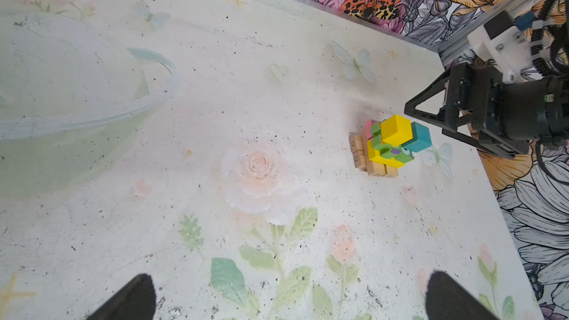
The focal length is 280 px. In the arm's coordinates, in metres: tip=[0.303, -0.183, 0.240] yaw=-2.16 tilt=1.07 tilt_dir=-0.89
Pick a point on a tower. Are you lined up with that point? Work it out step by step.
Tower: at (389, 145)
Where the gripper would land if lowered straight down: (175, 302)
Gap right in the image ≈ 0.250 m
Gap up in the image ≈ 0.185 m
Image right, in the arm's axes = (cos(yaw), sin(yaw)) = (cos(-2.16), sin(-2.16)) = (-0.556, -0.831)
Image up, in the arm's axes = (-sin(yaw), cos(yaw)) = (0.831, -0.556)
Move = gap right * image right + gap up * image up = 0.250 * (-0.556, -0.831) + 0.185 * (0.831, -0.556) = (0.015, -0.311) m
Target = tip + move = (0.303, -0.183) + (0.015, -0.311) = (0.318, -0.494) m
Distance to move = sqrt(0.015^2 + (-0.311)^2) = 0.311 m
Lined up (within 0.02 m)? 0.311 >= 0.02, so no
